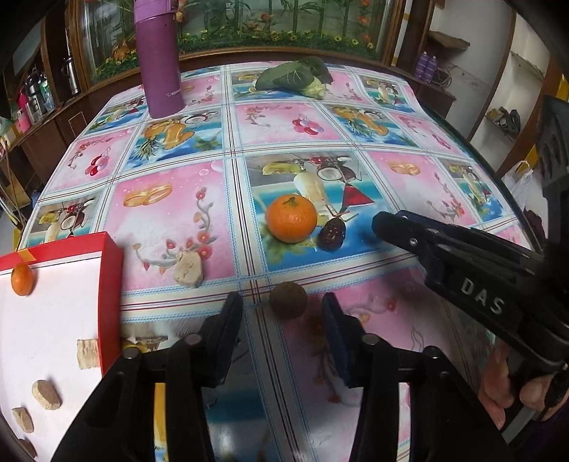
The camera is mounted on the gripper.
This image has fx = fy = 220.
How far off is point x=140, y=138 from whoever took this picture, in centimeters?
23.7 cm

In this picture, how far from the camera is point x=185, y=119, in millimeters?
264 mm

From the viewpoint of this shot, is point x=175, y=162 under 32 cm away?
yes

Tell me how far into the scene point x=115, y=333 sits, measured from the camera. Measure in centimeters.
10.3 cm

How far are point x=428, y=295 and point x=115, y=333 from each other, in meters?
0.233 m

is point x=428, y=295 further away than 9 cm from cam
yes

